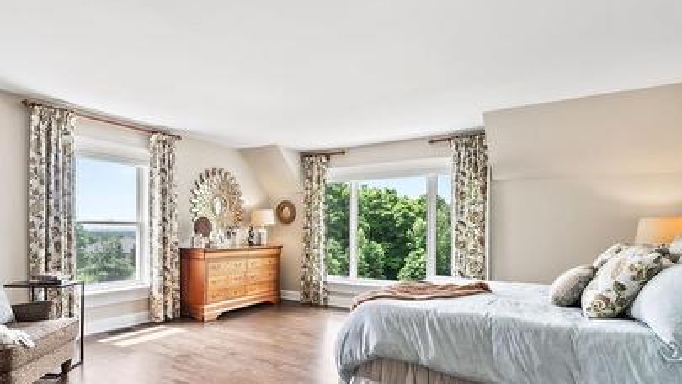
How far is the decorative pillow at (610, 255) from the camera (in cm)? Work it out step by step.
Endpoints: (594, 269), (626, 243)
Physical span ≈ 27.8 cm
Span in pixels = √((626 - 594)² + (269 - 243)²) = 41 px
Focal length ≈ 380 px
Depth = focal length · physical span / span in pixels = 380 · 27.8 / 41 = 257.7 cm
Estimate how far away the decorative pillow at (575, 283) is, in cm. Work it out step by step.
Endpoints: (580, 265), (558, 306)
Physical span ≈ 29.5 cm
Span in pixels = √((580 - 558)² + (306 - 265)²) = 47 px
Depth = focal length · physical span / span in pixels = 380 · 29.5 / 47 = 238.5 cm
